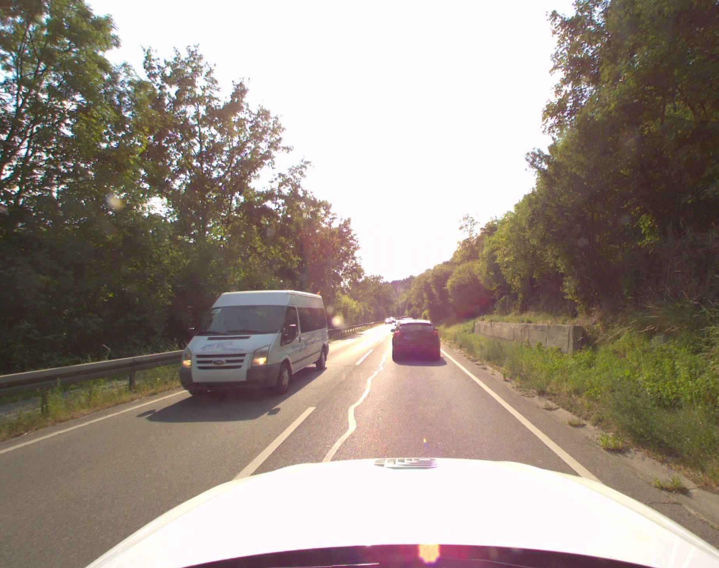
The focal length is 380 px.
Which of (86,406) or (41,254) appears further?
(41,254)

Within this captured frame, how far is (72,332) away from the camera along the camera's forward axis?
1171 cm

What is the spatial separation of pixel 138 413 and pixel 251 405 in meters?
1.76

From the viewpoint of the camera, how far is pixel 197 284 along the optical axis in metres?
18.5

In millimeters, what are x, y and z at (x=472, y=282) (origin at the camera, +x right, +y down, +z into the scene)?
(11141, -116, 35794)

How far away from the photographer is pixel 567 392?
6602mm

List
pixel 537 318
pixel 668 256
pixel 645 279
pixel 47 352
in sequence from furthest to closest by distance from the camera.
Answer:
pixel 537 318 → pixel 47 352 → pixel 645 279 → pixel 668 256

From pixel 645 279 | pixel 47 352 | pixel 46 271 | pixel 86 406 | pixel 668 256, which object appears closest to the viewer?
pixel 86 406

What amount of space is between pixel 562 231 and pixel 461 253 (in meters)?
36.3

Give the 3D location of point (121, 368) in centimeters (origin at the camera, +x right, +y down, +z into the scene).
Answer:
(-487, 177, 836)

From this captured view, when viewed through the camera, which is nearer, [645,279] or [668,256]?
[668,256]

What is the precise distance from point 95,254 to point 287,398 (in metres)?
9.29

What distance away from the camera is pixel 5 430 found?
19.0ft

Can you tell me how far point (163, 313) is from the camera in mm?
14294

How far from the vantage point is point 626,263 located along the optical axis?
32.0 ft

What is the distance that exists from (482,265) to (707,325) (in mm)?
25706

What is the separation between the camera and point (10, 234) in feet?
42.8

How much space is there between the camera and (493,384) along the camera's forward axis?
7955mm

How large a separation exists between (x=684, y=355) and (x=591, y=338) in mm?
3875

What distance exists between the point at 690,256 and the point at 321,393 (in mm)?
8049

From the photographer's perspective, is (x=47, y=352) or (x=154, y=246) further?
(x=154, y=246)

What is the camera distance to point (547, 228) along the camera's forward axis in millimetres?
12613

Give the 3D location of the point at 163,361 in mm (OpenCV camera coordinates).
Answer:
(-4690, 1891, 9698)
